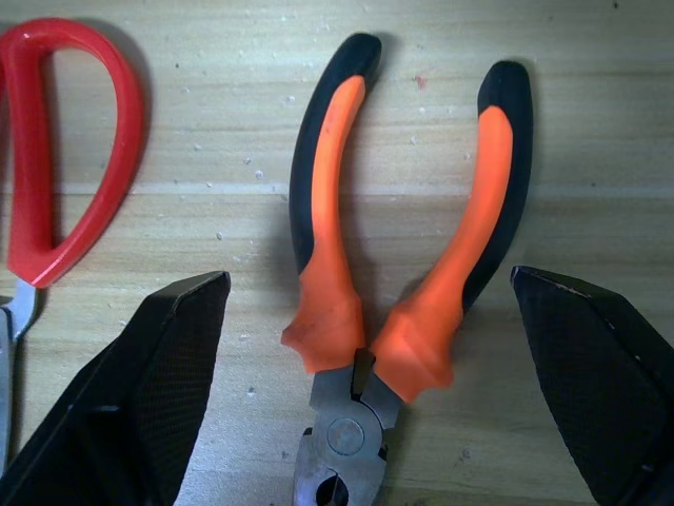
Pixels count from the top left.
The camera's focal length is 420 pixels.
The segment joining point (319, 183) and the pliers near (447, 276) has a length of 42 millimeters.
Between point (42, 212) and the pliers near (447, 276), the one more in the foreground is the pliers near (447, 276).
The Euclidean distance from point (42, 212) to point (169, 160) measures 45 millimeters.
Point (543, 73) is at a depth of 117 millimeters.
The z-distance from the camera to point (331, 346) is 105 millimeters.
